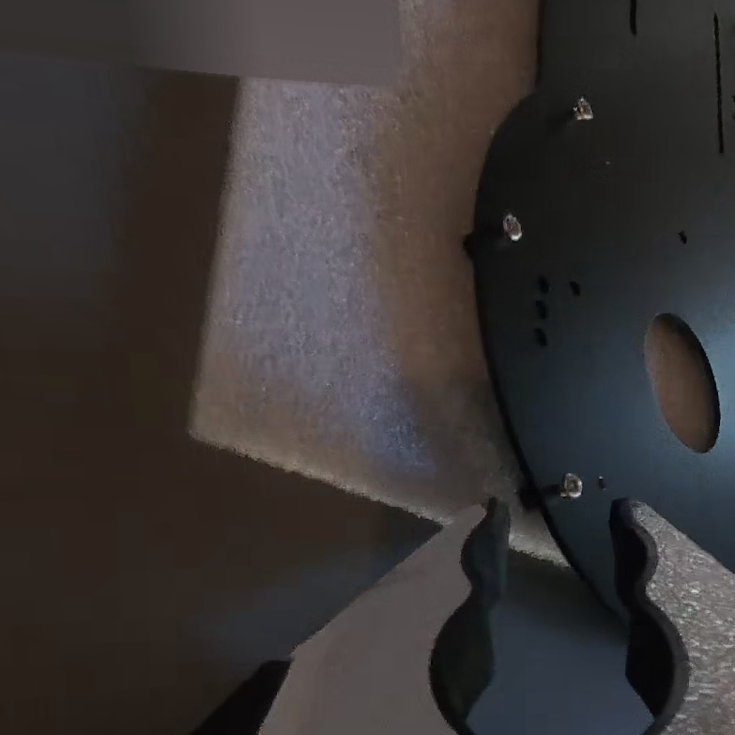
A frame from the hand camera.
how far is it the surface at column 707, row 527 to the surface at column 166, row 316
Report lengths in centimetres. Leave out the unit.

14.2

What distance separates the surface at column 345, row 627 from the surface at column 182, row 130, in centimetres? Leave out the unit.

8.5

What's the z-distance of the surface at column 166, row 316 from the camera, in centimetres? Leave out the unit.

13.0

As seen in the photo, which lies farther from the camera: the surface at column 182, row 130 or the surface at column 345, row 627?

surface at column 182, row 130

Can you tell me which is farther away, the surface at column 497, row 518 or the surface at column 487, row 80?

surface at column 487, row 80

